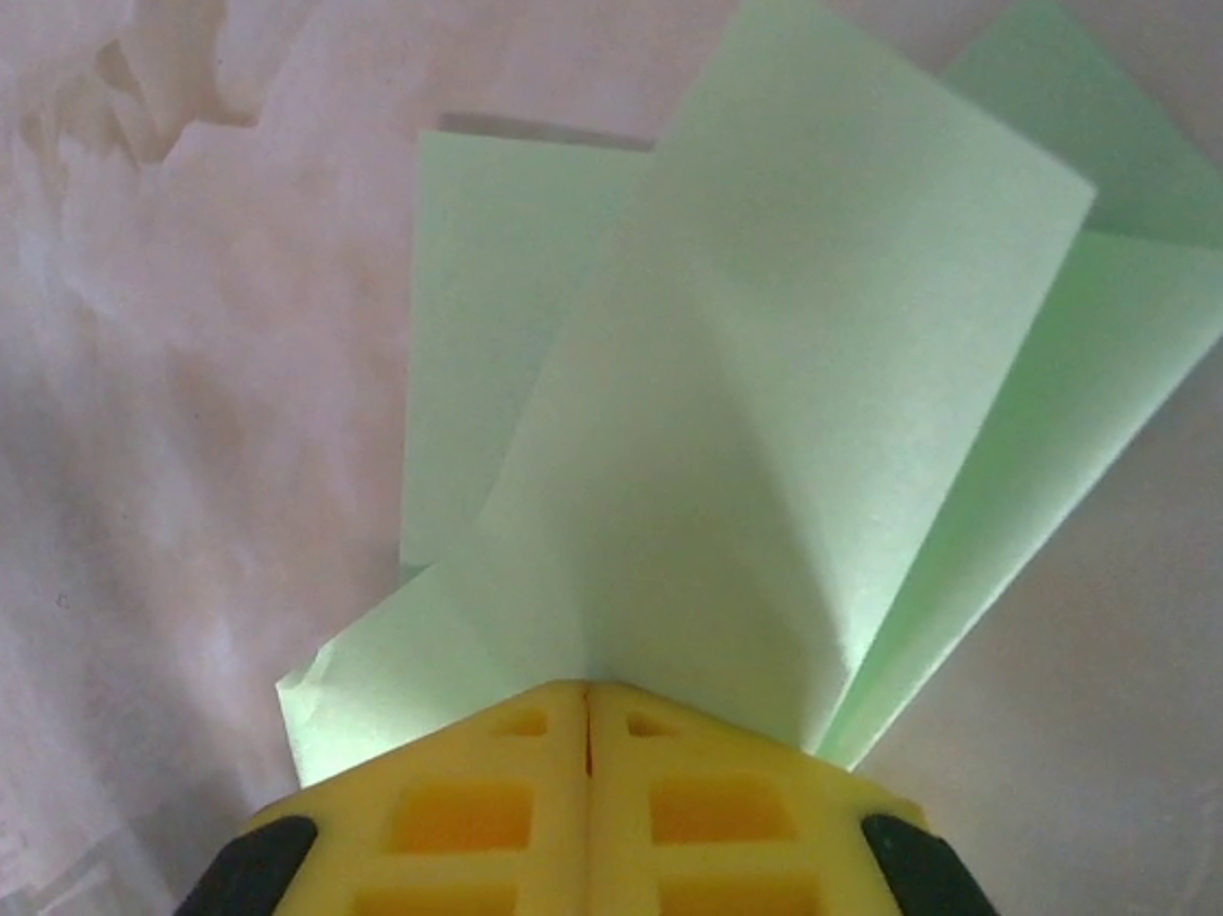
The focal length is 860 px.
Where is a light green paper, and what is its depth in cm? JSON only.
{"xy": [777, 366], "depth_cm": 7.3}
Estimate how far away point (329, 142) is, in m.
0.11
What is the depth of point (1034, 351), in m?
0.06
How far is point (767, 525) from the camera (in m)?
0.08
